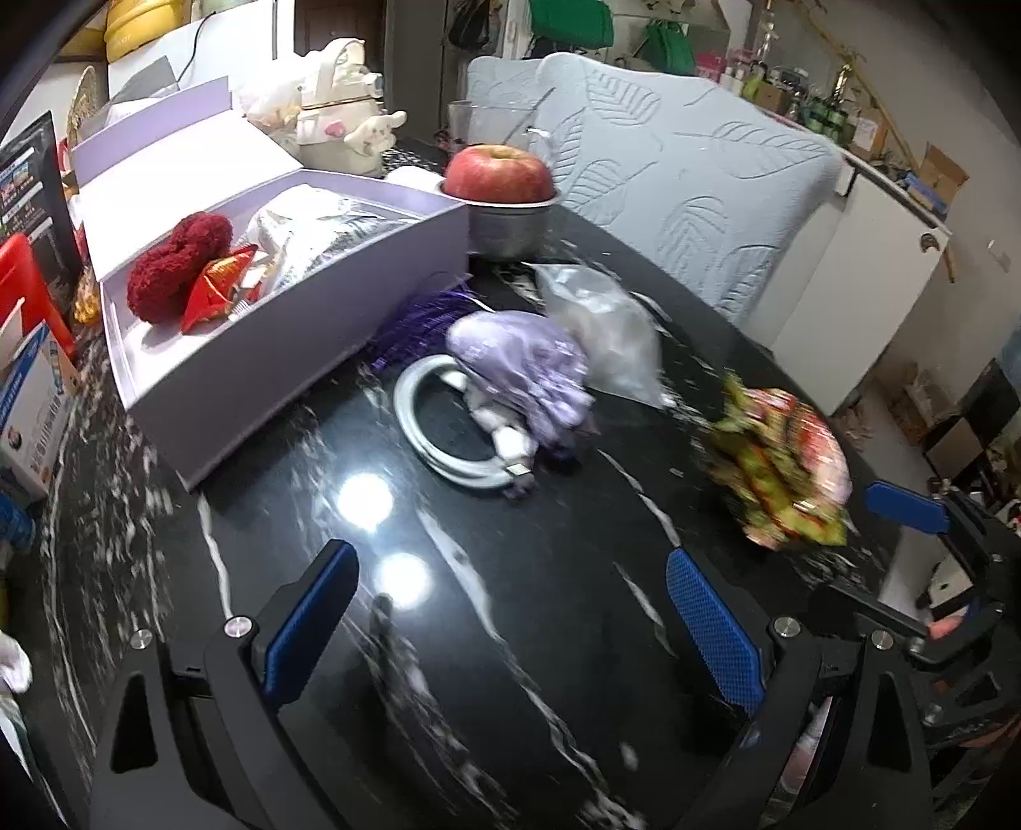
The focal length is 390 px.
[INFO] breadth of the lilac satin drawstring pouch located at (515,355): 4.3 centimeters.
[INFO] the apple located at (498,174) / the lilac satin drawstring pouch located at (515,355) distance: 14.7 centimeters.
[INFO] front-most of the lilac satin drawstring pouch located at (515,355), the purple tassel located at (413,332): The lilac satin drawstring pouch.
